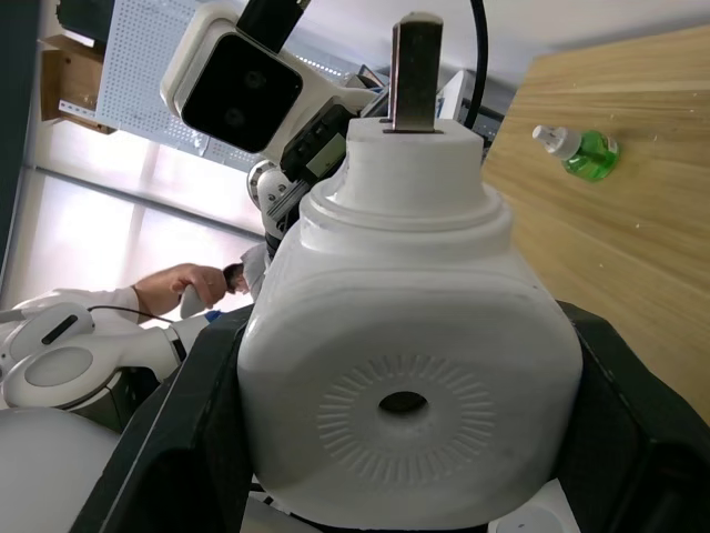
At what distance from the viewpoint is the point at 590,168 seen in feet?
1.400

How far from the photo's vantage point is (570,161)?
43.0 centimetres

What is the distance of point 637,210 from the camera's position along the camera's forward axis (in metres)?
0.391

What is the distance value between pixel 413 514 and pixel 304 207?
0.197ft

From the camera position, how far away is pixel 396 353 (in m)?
0.066

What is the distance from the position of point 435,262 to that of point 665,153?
0.424m

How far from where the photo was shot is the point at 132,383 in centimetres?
32.3

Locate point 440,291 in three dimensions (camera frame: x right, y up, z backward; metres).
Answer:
(0.012, -0.004, -0.062)

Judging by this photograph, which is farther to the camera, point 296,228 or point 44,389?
point 44,389

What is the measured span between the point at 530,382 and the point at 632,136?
0.459m

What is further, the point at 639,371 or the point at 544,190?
the point at 544,190

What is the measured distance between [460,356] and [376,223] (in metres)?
0.024

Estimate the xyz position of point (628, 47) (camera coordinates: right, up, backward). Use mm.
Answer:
(303, 243, -472)

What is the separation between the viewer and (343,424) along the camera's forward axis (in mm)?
73

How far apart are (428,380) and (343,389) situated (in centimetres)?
1.4

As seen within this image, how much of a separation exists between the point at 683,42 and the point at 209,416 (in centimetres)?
52.8

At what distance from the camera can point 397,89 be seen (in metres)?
0.071

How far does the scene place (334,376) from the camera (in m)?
0.067

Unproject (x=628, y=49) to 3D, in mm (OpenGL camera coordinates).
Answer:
(302, 240, -472)

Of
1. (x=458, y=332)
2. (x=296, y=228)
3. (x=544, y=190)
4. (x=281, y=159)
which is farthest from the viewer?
(x=544, y=190)

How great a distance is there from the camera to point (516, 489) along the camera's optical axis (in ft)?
0.254

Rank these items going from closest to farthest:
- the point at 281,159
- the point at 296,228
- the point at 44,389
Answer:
1. the point at 296,228
2. the point at 281,159
3. the point at 44,389

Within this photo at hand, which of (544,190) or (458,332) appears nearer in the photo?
(458,332)
